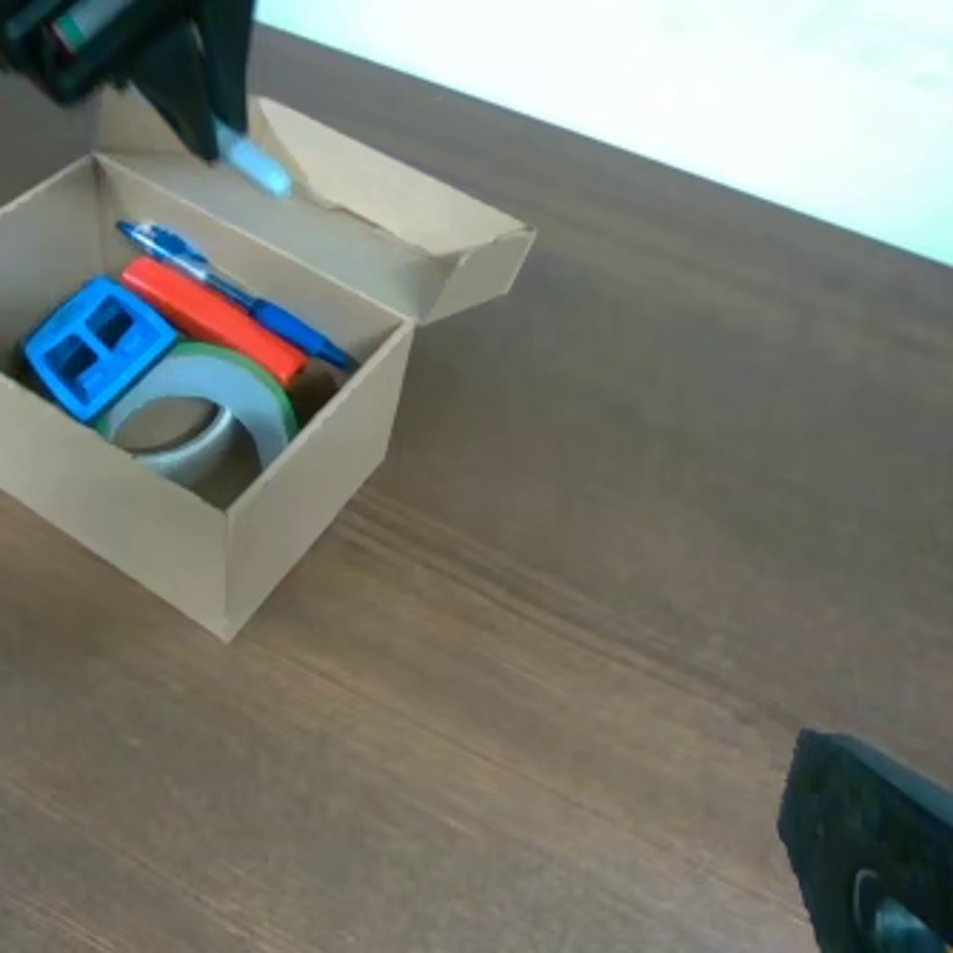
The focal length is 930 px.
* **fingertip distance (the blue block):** 34.0 centimeters.
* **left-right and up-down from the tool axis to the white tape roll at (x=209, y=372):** Left 6.8 centimeters, down 8.0 centimeters.
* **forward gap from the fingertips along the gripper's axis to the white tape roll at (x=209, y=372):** 33.0 centimeters.
